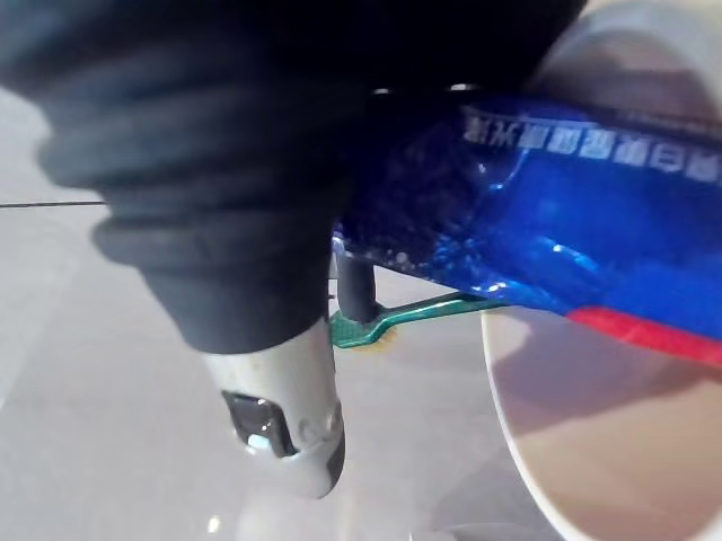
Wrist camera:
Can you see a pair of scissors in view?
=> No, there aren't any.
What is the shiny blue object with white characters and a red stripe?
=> It looks like a tube of toothpaste.
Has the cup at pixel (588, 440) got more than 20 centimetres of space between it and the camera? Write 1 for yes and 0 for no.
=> 0
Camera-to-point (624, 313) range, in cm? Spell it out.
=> seven centimetres
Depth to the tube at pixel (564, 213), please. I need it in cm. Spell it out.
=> seven centimetres
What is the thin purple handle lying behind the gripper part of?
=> The thin handle there is green, not purple, and it looks like part of a toothbrush.
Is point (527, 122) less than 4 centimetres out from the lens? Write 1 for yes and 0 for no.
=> 0
